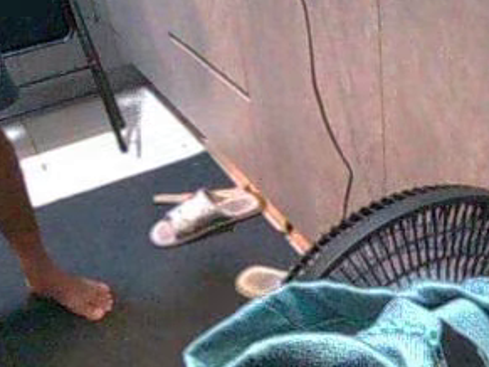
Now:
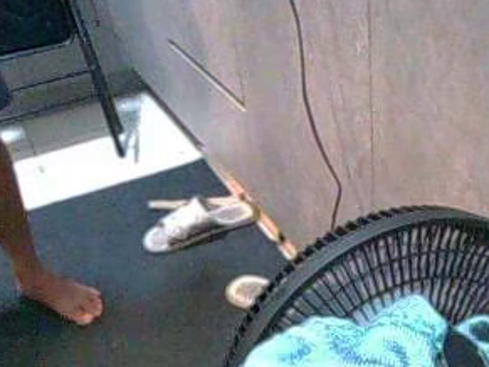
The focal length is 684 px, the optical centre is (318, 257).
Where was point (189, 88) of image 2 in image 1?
[190, 80]
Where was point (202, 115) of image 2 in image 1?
[205, 107]
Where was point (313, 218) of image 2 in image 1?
[322, 206]
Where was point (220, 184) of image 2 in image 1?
[225, 176]
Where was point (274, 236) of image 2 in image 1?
[281, 226]
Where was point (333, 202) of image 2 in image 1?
[344, 190]
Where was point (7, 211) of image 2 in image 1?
[15, 209]
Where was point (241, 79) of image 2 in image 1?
[245, 70]
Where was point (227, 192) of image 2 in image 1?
[232, 184]
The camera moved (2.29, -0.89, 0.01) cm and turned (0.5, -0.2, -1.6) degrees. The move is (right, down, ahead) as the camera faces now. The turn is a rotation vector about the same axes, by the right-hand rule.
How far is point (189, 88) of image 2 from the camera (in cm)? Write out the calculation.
In image 1: (190, 80)
Lens distortion: small
Without the rotation = (190, 80) rotated by (-0.5, 0.2, 1.6) degrees = (198, 83)
Parallax in x = 198 - 189 = 9 px, too small to triangulate
Depth by eye ≈ 152.6 cm
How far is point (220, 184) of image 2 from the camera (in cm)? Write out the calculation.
In image 1: (225, 176)
Lens distortion: small
Without the rotation = (225, 176) rotated by (-0.5, 0.2, 1.6) degrees = (230, 180)
Parallax in x = 230 - 220 = 10 px
Pixels from centre = 230 - 318 = -88 px
Depth = (focal length × move right - pixels from centre × move ahead) / parallax = (684 × 2.29 - (-88) × 0.01) / 10 = (1566.36 - (-0.88)) / 10 = 1567.24 / 10 = 156.7 cm
